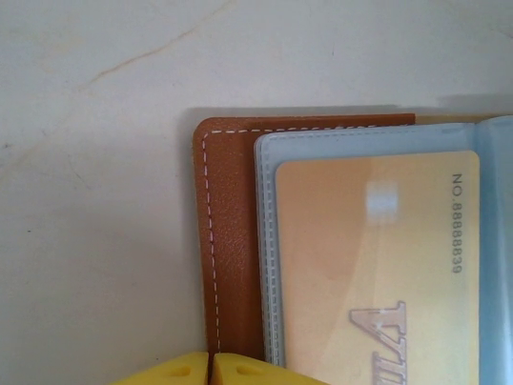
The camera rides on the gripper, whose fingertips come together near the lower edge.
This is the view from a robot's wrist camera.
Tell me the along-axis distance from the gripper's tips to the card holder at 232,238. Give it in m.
0.006 m.
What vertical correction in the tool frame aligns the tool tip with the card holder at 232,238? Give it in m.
Up by 0.033 m.
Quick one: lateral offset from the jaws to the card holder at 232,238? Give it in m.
Right by 0.004 m.
